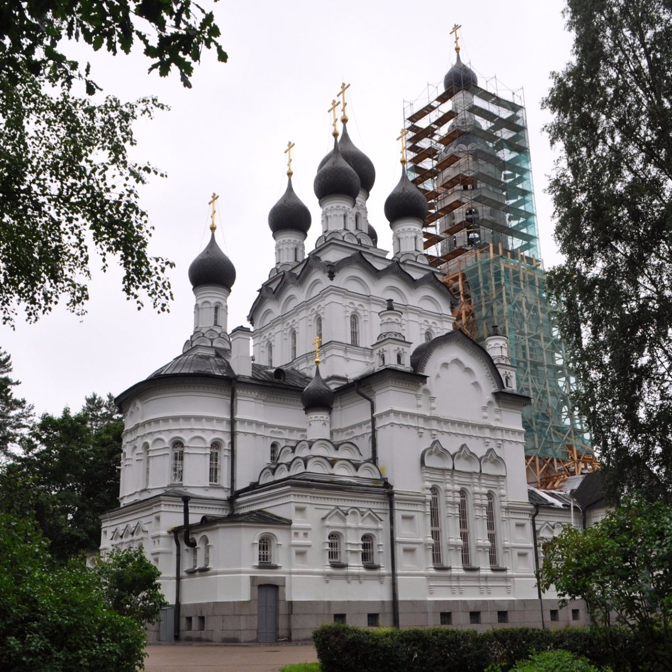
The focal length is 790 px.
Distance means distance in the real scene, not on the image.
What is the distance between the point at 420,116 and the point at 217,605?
32.7 metres

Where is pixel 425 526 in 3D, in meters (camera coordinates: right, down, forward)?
(2.64, 5.62, 23.48)

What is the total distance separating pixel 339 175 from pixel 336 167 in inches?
13.6

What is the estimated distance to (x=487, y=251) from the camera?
132 ft

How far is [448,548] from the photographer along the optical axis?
78.1ft

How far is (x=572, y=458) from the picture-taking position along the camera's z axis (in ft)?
122

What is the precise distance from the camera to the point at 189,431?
24.4 metres

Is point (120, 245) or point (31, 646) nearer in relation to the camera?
point (31, 646)

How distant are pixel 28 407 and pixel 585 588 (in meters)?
32.6

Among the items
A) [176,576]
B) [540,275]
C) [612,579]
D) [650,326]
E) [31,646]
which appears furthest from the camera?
[540,275]

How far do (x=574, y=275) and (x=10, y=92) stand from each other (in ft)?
35.8

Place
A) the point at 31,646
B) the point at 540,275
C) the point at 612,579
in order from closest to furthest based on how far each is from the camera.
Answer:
the point at 31,646
the point at 612,579
the point at 540,275

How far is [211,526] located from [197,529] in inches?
37.1

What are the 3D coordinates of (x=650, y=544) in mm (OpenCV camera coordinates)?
(3913, 2589, 9883)

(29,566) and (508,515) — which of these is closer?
(29,566)

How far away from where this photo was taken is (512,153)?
4466cm

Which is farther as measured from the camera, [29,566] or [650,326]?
[650,326]

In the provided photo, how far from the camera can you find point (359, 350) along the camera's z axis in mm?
28031

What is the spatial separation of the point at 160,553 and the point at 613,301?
1443 cm

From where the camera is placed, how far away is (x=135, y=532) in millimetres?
23891

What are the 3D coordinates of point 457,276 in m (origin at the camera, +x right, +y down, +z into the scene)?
(6.20, -3.02, 40.62)

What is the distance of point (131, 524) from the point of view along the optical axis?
24.4 m

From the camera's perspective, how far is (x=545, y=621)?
25.2m
